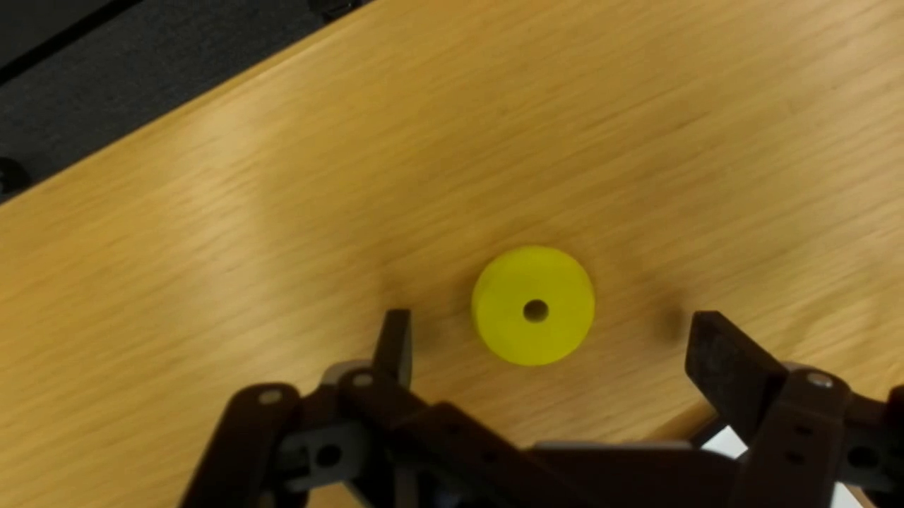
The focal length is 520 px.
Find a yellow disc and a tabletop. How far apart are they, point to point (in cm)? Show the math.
Yellow disc: at (530, 288), depth: about 14.7 cm
Tabletop: at (565, 127), depth: about 14.8 cm
Gap in the image plane: about 4.7 cm
Depth gap = 14.8 - 14.7 = 0.1 cm
Total distance = sqrt(gap in the image plane^2 + depth gap^2) = sqrt(4.7^2 + 0.1^2) = 4.7 cm
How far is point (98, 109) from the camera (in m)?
0.971
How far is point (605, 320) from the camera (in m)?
0.166
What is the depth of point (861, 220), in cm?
15.8
